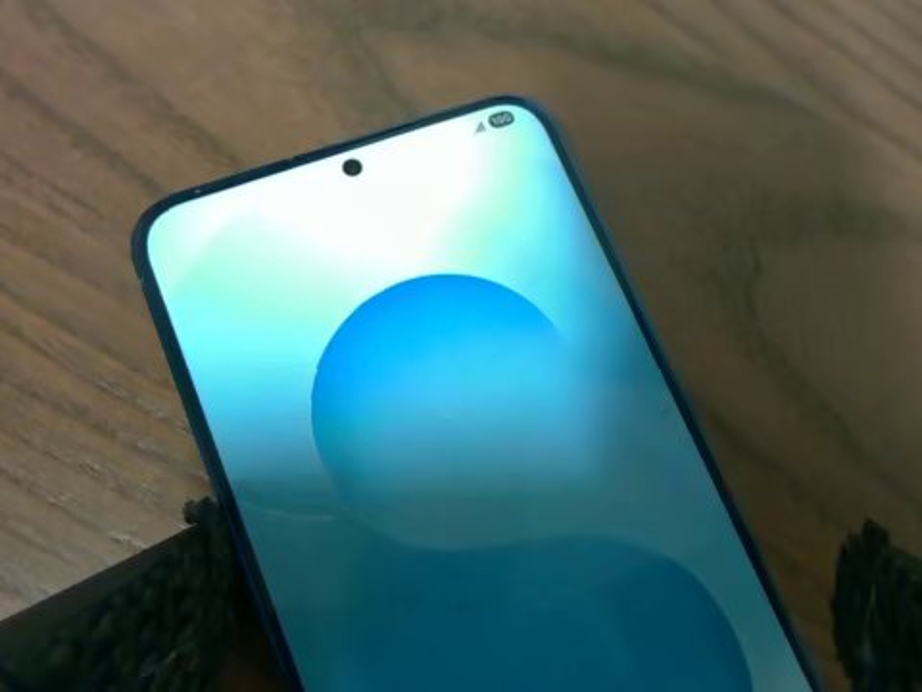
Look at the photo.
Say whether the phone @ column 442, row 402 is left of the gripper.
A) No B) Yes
B)
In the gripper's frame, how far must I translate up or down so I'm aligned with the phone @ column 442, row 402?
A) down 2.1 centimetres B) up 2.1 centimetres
B)
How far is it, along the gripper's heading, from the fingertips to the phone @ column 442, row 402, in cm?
1.3 centimetres
